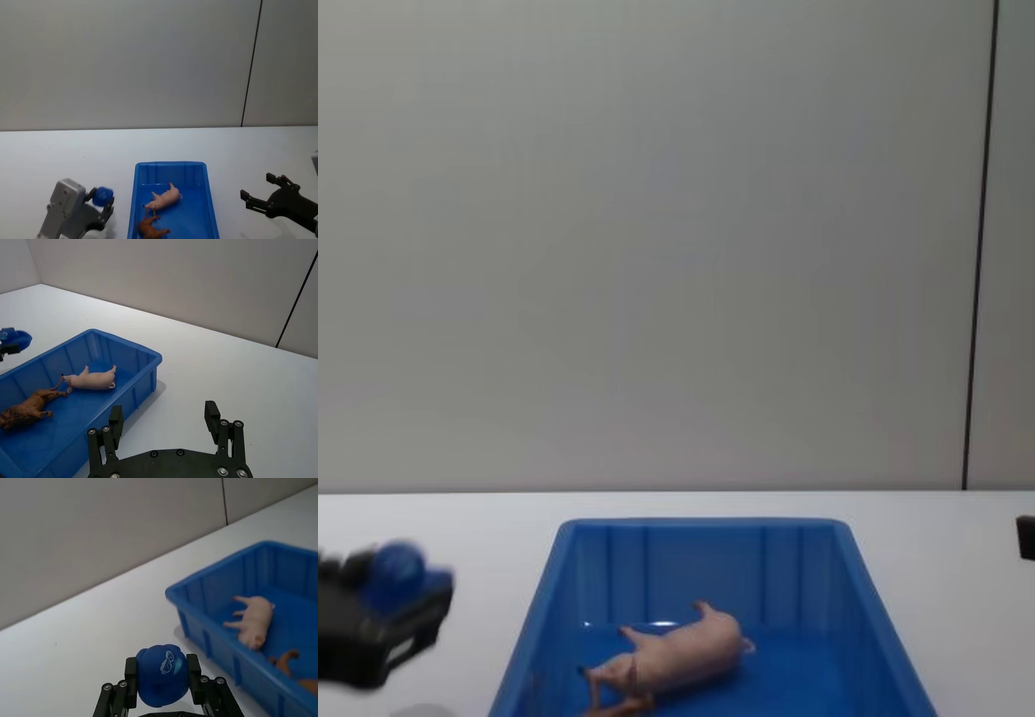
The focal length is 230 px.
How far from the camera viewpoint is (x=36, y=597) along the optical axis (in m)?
0.433

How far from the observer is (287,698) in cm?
15.6

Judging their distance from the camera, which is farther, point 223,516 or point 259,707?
point 223,516

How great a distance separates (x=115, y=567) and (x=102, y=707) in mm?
387

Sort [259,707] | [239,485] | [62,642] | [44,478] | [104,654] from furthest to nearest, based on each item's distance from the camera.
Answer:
[239,485], [44,478], [62,642], [104,654], [259,707]

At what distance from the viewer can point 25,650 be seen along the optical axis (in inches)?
13.60

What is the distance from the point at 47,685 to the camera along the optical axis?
27.9 cm

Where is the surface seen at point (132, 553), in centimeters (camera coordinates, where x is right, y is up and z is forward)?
(-5.9, 9.6, 50.4)

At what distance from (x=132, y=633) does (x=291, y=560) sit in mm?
234

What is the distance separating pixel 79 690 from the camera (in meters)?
0.266

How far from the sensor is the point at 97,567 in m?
0.476

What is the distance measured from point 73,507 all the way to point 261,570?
342 millimetres

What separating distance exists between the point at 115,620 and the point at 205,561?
220 mm

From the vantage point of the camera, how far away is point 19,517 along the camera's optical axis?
1.233 feet

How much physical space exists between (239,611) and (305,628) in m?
0.075

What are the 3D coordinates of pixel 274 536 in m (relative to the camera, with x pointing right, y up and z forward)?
(0.247, 0.129, 0.494)

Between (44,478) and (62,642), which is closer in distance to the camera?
(62,642)

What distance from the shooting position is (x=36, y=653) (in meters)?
0.335

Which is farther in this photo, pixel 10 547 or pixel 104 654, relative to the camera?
pixel 10 547

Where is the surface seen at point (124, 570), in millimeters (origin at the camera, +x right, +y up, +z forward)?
(-77, 59, 508)

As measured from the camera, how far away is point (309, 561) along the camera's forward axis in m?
0.275

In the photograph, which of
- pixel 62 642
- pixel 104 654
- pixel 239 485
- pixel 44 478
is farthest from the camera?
pixel 239 485

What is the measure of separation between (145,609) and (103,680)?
0.448 ft
